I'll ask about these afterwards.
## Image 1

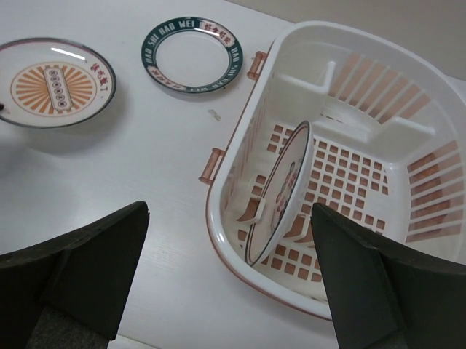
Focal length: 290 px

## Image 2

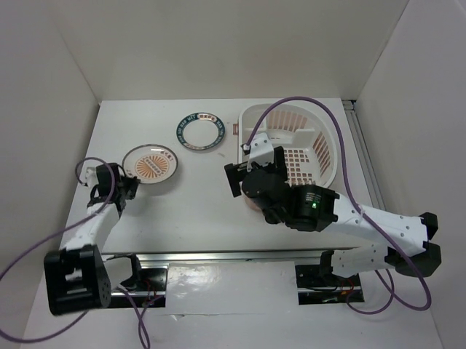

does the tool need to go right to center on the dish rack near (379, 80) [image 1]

Yes

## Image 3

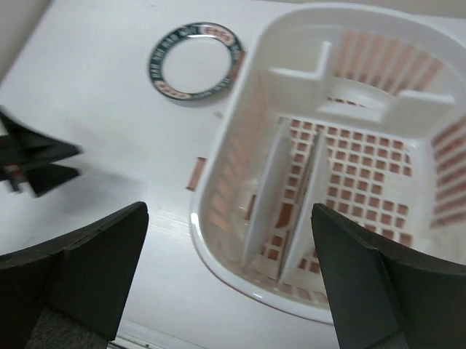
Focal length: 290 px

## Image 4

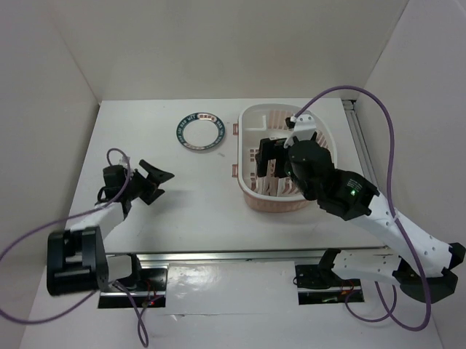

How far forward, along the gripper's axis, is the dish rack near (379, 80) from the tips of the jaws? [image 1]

It's 34.8 centimetres.

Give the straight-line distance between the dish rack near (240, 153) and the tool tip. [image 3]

27.8 centimetres in a straight line.

